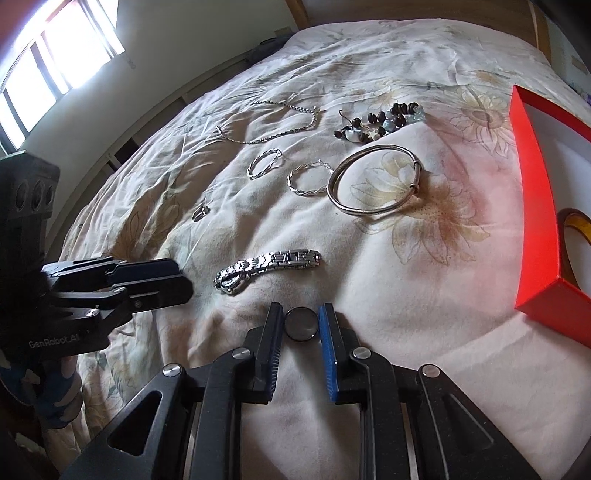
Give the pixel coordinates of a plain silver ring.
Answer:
[302, 324]

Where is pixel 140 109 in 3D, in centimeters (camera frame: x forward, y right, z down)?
(94.6, -100.6, -89.4)

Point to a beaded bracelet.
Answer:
(377, 122)

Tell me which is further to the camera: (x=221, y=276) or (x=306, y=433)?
(x=221, y=276)

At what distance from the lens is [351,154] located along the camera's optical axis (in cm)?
17.6

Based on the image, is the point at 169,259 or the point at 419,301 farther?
the point at 169,259

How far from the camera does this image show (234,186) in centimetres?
20.5

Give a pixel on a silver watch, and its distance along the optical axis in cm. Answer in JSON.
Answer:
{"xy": [266, 266], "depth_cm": 13.7}

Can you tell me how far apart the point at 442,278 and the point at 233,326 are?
0.115 meters

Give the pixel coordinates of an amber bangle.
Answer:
(576, 218)

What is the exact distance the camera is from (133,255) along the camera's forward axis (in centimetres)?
20.3

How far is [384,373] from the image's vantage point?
2.56 inches

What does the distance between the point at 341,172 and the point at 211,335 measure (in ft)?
0.474

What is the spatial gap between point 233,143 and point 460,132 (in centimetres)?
24.8

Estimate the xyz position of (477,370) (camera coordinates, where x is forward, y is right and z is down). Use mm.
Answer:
(69, 80, 54)

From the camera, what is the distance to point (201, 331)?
0.418 ft

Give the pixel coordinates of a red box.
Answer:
[536,207]

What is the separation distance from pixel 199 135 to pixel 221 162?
0.135 meters

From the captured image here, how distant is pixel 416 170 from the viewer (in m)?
0.129

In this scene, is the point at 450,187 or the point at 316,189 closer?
the point at 450,187

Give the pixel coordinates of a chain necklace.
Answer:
[296, 129]

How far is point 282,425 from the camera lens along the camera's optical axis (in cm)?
8.8

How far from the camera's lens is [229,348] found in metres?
0.115
